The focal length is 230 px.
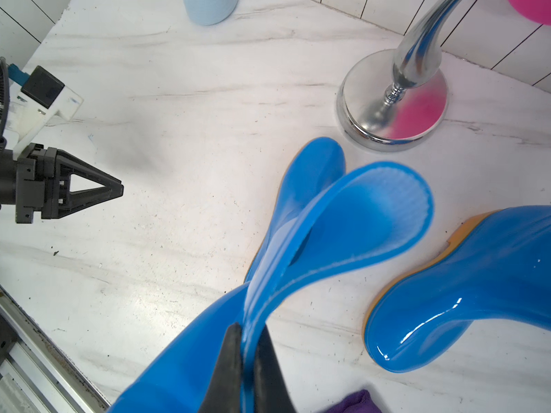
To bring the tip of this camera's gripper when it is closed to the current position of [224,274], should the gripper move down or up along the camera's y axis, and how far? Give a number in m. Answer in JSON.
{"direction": "down", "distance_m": 0.045}

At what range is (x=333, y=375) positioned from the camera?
1.046 feet

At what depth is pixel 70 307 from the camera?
1.098ft

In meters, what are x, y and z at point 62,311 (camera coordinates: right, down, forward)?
(-0.345, 0.159, 0.334)

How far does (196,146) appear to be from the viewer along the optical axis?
384 mm

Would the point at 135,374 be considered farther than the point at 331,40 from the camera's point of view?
No

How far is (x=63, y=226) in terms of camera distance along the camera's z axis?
1.177 feet

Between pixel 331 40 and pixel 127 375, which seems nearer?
pixel 127 375

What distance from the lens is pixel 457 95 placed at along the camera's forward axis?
0.389m

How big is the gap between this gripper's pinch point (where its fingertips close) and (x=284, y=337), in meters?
0.263

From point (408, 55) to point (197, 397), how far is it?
0.350m

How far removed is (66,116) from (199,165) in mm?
182

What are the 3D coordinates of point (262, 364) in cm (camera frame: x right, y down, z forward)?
(-0.5, 5.0, 7.8)

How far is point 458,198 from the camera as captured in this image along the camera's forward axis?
360mm

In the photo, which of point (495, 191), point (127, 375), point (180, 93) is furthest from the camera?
point (180, 93)

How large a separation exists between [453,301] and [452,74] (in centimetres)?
32.3

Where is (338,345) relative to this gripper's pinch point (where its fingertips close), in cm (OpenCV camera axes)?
(8.9, 12.4, 23.1)

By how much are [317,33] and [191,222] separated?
376 mm

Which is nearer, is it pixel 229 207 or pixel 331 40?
pixel 229 207

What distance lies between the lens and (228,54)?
415 millimetres

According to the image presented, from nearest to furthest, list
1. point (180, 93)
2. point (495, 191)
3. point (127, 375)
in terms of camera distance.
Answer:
point (127, 375), point (495, 191), point (180, 93)

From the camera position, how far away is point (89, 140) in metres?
0.389

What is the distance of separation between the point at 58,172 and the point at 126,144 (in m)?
0.176

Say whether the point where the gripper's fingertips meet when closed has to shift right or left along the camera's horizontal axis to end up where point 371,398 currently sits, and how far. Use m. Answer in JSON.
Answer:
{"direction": "right", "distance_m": 0.127}

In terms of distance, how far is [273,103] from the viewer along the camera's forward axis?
395 mm

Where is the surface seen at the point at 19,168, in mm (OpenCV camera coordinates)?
(-258, -36, 201)

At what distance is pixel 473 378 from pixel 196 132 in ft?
1.637
